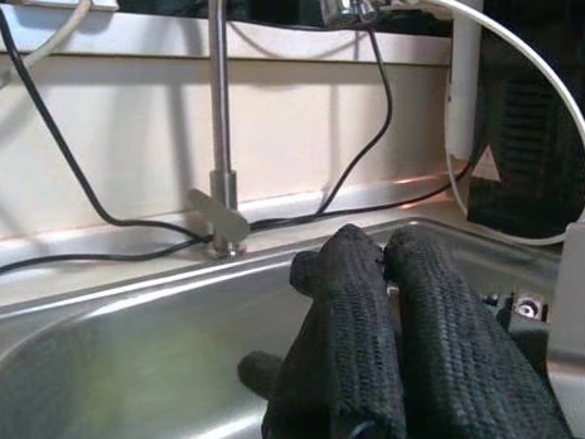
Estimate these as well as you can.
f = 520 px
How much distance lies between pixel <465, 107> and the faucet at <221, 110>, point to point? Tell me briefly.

Measured point to point, pixel <465, 107> and the faucet at <221, 110> are 12.7 inches apart.

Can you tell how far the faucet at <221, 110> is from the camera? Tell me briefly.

From the viewpoint of this photo, the faucet at <221, 110> is 20.4 inches away.

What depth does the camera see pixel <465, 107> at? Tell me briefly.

Relative to the camera, pixel <465, 107> sits at a depth of 25.3 inches.

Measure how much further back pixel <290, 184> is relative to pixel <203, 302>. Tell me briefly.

Depth-wise, pixel <290, 184> exceeds pixel <203, 302> by 6.4 inches.

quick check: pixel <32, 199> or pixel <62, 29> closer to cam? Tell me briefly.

Depth-wise, of pixel <32, 199> and pixel <62, 29>, the nearer is pixel <62, 29>.

